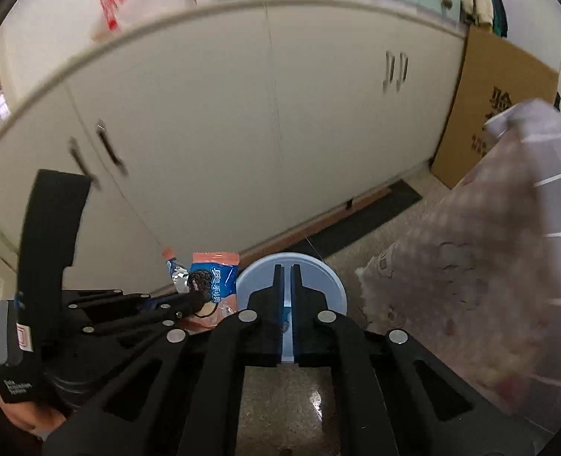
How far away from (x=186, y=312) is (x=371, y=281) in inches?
13.33

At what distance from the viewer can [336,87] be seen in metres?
0.467

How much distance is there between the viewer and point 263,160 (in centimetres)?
53.5

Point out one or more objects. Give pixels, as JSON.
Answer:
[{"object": "drooping tablecloth", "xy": [502, 252]}]

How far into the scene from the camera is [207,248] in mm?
665

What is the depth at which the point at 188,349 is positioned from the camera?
2.64 inches

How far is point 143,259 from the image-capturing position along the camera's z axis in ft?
1.839

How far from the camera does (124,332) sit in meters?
0.091

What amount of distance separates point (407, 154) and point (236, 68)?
2.682 ft

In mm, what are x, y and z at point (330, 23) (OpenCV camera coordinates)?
(103, -426, 329)

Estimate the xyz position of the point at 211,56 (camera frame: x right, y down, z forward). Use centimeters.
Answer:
(-12.3, -29.3, 30.1)

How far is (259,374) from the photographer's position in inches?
23.20

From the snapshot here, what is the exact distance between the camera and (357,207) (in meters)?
0.928

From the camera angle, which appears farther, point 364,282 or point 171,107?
point 364,282

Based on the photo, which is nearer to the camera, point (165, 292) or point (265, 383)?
point (265, 383)

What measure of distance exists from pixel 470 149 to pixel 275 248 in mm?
991

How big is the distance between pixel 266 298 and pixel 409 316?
345 millimetres

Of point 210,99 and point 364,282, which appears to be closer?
point 210,99
